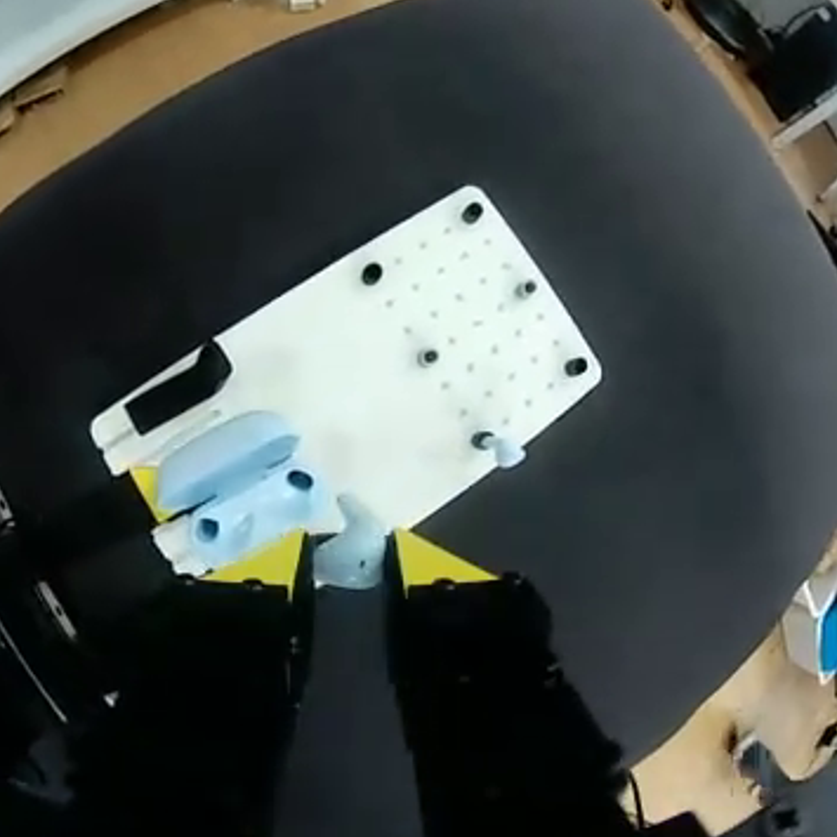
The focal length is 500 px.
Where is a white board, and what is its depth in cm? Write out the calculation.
Location: (385, 420)
Opposite edges: (283, 297), (419, 521)
Apparent size = sqrt((419 - 283)^2 + (521 - 297)^2) = 262 px
Real size ≈ 15.7 cm
Distance from the camera = focal length * real size / apparent size = 500 * 15.7 / 262 = 30.0 cm
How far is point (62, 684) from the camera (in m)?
0.128
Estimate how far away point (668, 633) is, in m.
0.294
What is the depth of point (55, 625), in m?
0.137
